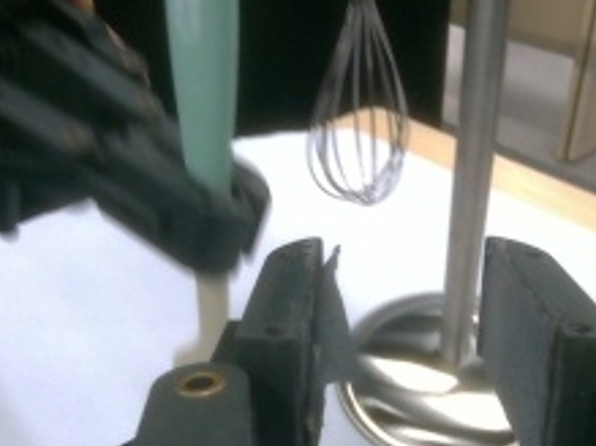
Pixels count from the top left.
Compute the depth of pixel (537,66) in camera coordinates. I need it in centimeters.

233.5 centimeters

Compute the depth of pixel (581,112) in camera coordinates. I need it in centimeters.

174.3 centimeters

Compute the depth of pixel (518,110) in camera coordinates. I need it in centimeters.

211.6 centimeters

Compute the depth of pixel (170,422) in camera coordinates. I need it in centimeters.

6.2 centimeters

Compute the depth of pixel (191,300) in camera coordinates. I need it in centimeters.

44.1 centimeters

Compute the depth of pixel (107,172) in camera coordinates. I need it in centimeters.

15.4 centimeters

